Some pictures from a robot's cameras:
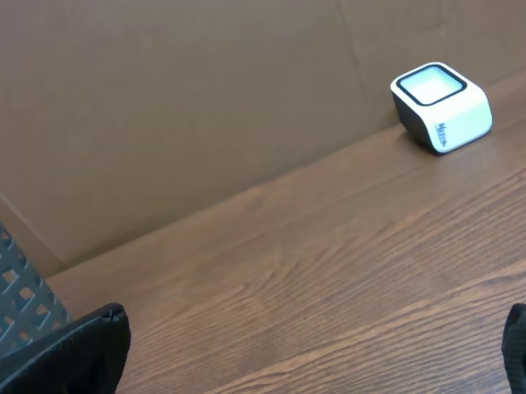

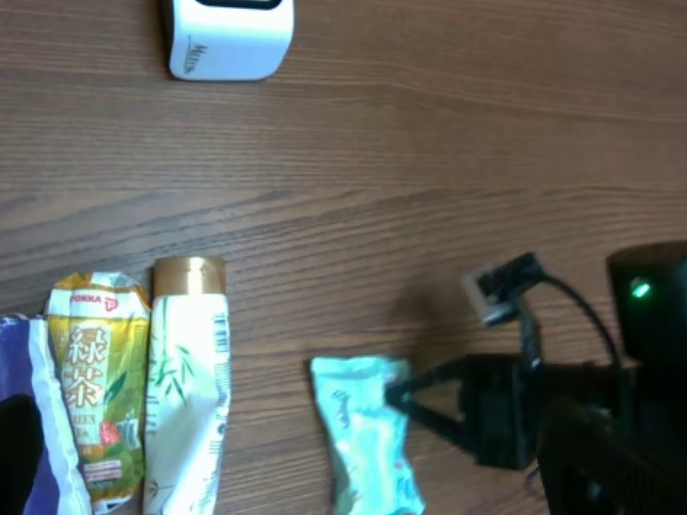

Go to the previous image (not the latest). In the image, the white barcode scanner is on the right.
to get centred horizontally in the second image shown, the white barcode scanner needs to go right.
